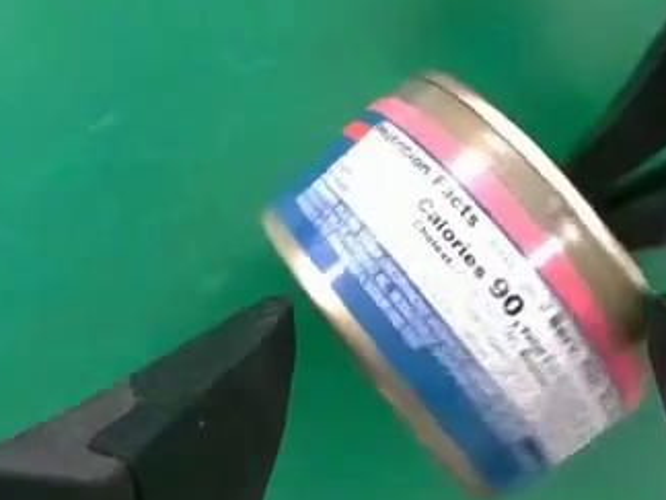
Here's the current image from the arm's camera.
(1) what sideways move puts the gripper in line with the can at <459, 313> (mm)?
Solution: left 3
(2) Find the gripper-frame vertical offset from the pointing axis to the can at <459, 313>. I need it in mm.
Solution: up 5
